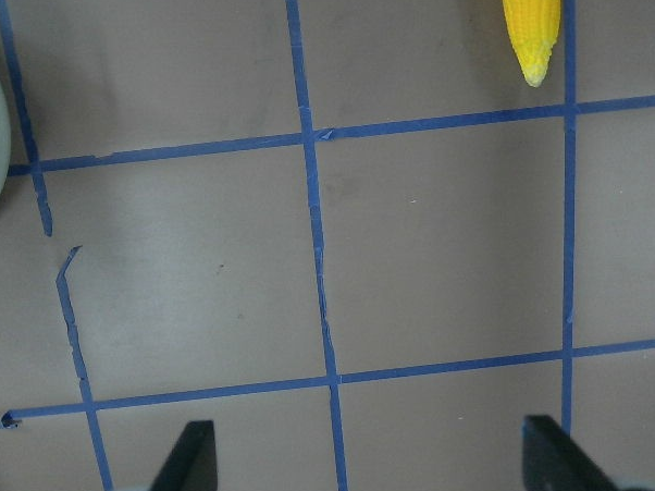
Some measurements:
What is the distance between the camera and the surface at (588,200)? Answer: Around 48.1 cm.
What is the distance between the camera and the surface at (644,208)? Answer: Depth: 48.5 cm.
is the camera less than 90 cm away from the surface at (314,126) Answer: yes
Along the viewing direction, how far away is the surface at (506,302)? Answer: 50.4 cm.
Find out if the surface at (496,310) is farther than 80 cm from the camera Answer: no
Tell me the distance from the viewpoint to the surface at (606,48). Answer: Looks like 44.6 cm.
